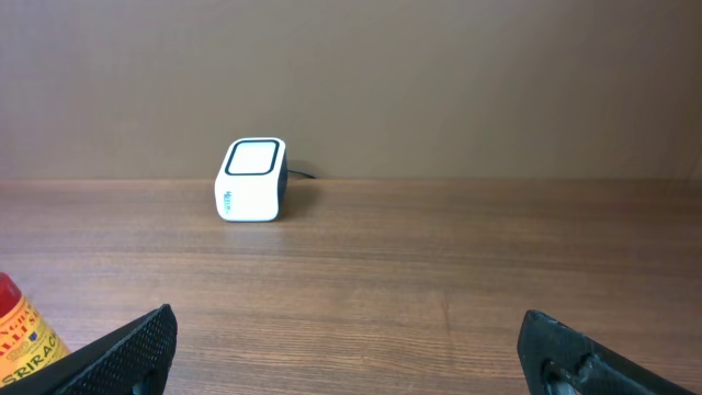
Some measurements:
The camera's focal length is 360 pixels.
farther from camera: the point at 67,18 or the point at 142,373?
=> point at 67,18
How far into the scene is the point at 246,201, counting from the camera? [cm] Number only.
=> 50.0
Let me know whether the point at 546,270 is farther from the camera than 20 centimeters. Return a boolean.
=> True
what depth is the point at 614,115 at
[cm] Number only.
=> 55.8
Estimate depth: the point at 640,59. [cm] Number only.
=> 51.9
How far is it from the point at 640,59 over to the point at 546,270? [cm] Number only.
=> 37.3
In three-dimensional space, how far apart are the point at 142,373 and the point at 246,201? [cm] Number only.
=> 43.2
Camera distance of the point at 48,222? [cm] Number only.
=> 53.4
